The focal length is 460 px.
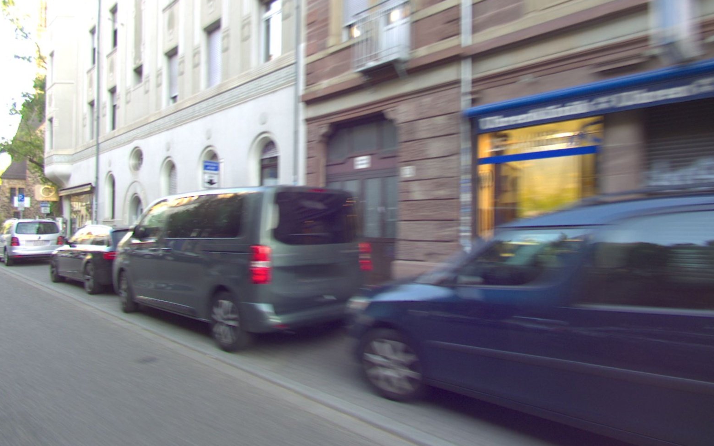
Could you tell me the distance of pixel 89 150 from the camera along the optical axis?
22.2m

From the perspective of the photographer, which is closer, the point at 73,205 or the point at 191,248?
the point at 191,248

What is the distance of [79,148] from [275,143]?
55.8 ft

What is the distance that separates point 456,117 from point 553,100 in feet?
5.05

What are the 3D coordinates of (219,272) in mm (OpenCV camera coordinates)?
(-1576, 556, 5211)

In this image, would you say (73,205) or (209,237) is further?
(73,205)

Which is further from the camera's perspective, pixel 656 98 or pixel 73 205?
pixel 73 205

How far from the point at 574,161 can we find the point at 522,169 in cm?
80

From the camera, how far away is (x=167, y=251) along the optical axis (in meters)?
6.09

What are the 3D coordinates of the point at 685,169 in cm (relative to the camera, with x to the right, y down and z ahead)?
(407, -65, 582)

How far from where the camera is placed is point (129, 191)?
60.4 feet

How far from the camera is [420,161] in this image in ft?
26.6

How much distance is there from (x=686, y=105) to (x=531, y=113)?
5.89 ft

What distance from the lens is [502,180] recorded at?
809 centimetres

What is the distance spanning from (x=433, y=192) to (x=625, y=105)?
9.97 ft

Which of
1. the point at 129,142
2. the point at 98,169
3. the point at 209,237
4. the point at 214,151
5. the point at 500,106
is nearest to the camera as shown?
the point at 209,237

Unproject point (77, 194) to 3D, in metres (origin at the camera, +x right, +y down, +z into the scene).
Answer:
(-14.74, -1.45, 23.72)

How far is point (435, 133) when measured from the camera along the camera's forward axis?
25.8 ft

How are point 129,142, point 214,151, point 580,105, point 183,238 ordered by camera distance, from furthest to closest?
point 129,142, point 214,151, point 580,105, point 183,238

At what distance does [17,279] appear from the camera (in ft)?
39.9

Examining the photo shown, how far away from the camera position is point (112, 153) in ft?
65.1

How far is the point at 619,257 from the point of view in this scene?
9.12ft

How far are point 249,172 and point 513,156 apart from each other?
7.37 meters
